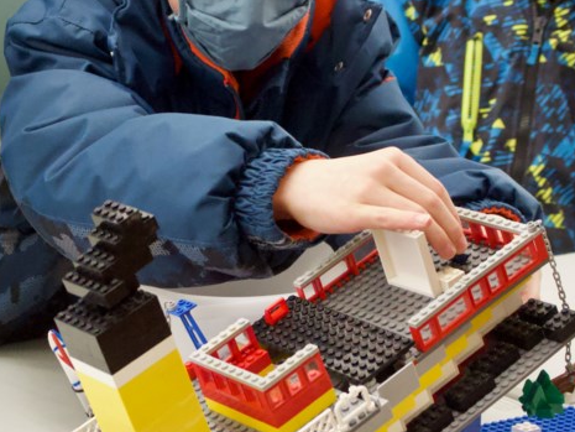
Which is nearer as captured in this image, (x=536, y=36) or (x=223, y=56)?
(x=223, y=56)

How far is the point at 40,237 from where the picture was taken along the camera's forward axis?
1189mm

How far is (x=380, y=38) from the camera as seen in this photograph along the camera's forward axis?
1.24 metres

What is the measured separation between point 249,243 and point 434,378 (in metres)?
0.18

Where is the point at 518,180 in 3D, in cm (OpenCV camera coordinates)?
(34, -5, 181)

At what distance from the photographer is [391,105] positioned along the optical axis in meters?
1.25

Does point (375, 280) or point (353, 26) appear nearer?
point (375, 280)

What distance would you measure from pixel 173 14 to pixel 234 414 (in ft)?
1.41

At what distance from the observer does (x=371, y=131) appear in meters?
1.24

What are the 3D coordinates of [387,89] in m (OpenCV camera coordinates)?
(0.10, -0.13, 1.26)

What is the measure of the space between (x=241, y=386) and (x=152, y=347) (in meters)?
0.09

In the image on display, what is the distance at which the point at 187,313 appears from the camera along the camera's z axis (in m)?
1.04

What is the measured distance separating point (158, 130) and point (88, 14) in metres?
0.21

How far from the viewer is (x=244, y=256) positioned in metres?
0.95

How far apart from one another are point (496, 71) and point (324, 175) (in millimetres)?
973

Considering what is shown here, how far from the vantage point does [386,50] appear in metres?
1.26

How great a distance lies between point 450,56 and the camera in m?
1.84

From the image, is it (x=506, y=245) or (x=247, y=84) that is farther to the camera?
(x=247, y=84)

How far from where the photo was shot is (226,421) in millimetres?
873

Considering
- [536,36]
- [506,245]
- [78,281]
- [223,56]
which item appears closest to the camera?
[78,281]

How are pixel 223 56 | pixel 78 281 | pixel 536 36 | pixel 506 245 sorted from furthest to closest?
pixel 536 36 > pixel 223 56 > pixel 506 245 > pixel 78 281

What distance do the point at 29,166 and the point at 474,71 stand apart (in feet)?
3.04

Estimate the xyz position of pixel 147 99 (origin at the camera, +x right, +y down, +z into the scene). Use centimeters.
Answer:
(-13, -11, 115)
